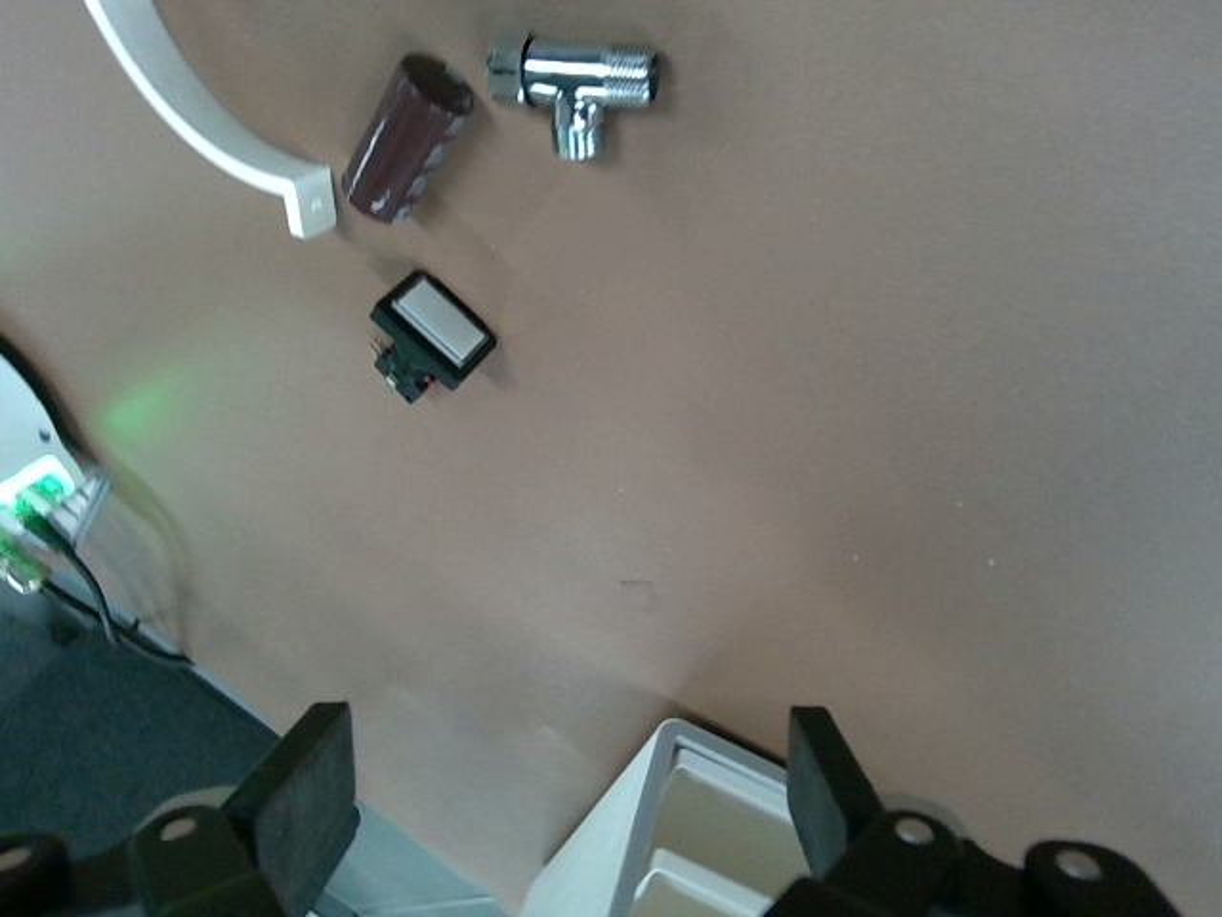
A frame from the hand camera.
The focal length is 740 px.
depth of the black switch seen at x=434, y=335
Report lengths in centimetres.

32.8 cm from the camera.

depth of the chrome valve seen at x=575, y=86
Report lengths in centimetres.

25.2 cm from the camera.

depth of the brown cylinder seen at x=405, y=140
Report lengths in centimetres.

27.8 cm from the camera.

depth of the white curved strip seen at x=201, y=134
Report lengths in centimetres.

31.1 cm from the camera.

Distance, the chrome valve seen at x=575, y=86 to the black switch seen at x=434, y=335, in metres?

They're about 0.124 m apart.

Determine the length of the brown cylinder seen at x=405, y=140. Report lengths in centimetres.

It measures roughly 6.6 cm.

